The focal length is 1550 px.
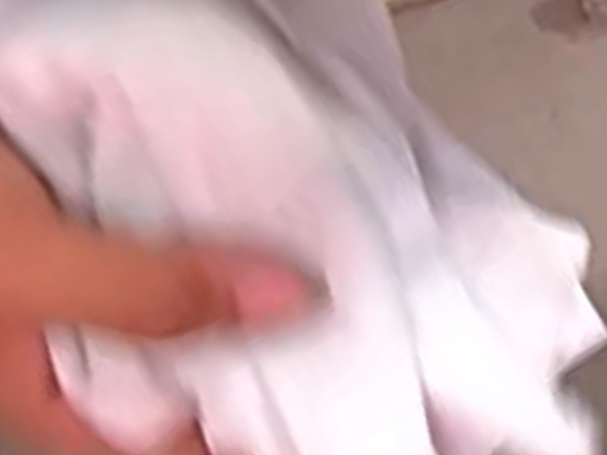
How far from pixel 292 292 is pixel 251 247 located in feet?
0.039

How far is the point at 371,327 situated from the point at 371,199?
1.03 inches

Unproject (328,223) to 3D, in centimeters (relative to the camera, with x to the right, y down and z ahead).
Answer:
(0.5, -0.1, 30.5)

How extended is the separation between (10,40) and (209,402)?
81 millimetres

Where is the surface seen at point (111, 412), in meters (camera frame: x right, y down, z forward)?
(-0.038, 0.037, 0.319)

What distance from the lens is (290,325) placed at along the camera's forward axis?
305mm

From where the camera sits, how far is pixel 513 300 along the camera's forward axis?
1.082 feet

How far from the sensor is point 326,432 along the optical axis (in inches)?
11.85

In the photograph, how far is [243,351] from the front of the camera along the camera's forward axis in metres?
0.311

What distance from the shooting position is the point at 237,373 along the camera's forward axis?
312 millimetres

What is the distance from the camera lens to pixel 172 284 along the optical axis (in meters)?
0.300

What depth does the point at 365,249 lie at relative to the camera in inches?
12.02

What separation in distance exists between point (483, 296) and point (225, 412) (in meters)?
0.059

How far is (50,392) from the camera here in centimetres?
32.9

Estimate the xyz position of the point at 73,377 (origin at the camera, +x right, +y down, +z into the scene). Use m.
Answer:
(-0.046, 0.030, 0.320)

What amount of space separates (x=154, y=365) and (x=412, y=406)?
5.3cm

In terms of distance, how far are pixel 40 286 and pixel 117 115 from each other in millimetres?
37

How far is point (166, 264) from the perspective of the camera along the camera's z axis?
0.992ft
